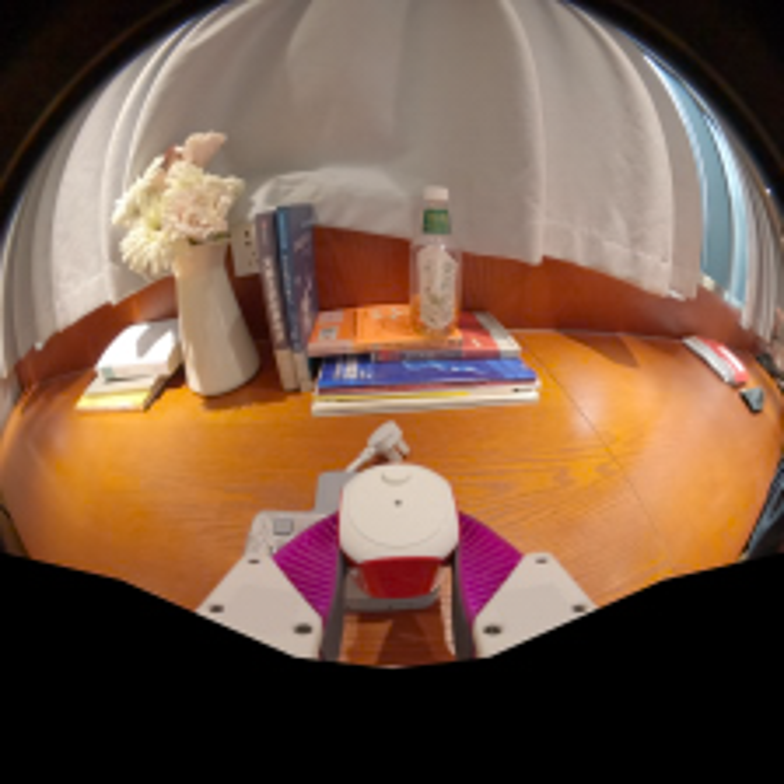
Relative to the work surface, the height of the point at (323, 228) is 0.196 metres.
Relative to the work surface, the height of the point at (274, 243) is 0.199 metres.
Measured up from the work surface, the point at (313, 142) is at 0.355 metres.
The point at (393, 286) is 0.087 metres above the work surface.
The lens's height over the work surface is 0.233 metres.
